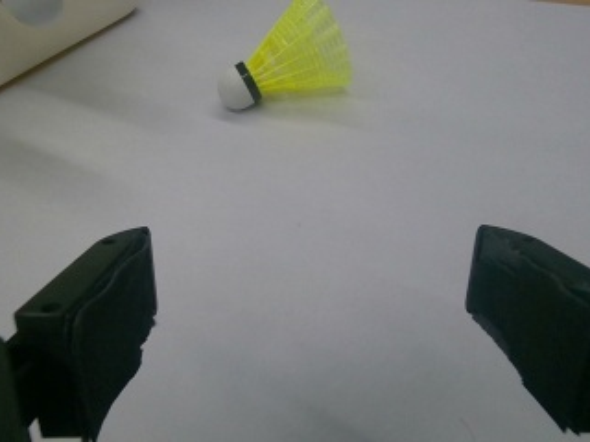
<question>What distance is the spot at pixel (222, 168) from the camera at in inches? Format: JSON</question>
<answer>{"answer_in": 9.0}</answer>
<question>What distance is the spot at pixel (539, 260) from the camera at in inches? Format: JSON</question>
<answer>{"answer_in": 3.1}</answer>
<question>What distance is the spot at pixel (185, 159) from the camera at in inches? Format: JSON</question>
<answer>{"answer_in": 9.3}</answer>
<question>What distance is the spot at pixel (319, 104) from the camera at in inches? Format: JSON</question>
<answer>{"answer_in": 10.5}</answer>
